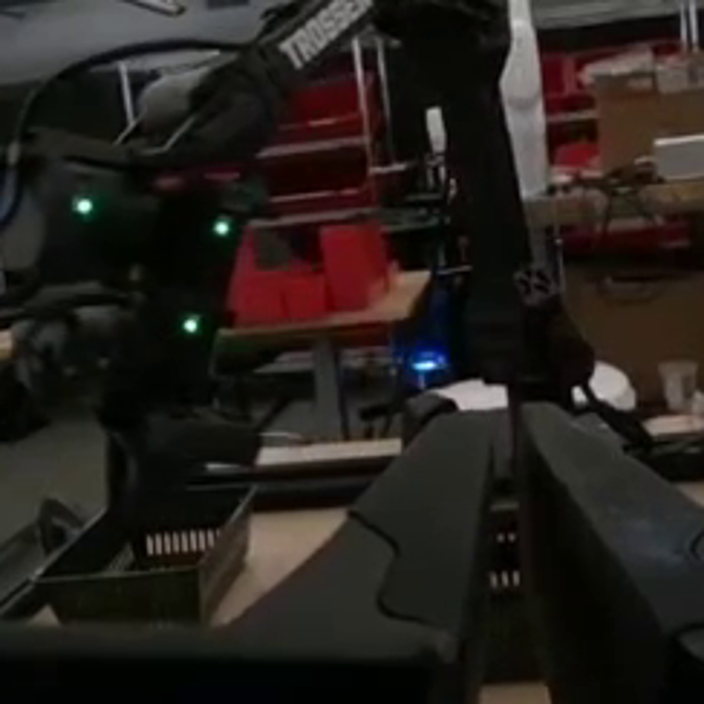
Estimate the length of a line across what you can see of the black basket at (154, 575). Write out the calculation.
Physical span ≈ 13.2 cm
Edge pixels: (56, 555), (243, 555)
Span in pixels = 243 - 56 = 187 px
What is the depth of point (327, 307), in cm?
229.3
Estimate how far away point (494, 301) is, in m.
0.74
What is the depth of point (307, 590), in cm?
6.3
